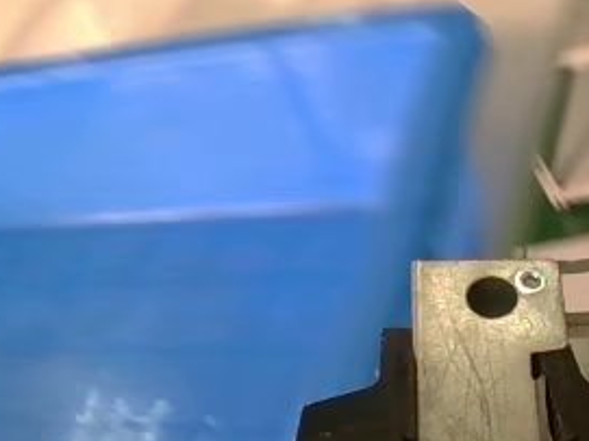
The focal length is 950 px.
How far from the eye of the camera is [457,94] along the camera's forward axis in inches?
10.19

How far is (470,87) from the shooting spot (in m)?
0.263

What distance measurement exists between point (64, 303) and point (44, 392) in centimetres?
4.4

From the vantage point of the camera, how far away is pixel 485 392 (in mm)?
141

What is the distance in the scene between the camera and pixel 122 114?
0.352m

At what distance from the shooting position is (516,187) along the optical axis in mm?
311

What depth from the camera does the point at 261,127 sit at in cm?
33.2

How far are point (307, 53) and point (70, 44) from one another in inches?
10.83

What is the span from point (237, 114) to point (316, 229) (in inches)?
1.93

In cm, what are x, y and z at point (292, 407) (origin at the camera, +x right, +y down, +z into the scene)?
(0.0, 5.7, 28.8)

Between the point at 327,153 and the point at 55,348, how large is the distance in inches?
4.81

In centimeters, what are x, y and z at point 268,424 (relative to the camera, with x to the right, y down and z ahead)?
(-0.8, 6.2, 28.7)

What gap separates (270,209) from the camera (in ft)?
1.181

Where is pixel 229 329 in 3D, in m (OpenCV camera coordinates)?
(-0.021, 0.037, 0.325)

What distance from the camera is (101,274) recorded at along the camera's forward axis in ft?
1.227

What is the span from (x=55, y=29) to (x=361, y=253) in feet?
1.001

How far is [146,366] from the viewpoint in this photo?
0.327m

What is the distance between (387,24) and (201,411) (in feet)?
0.433
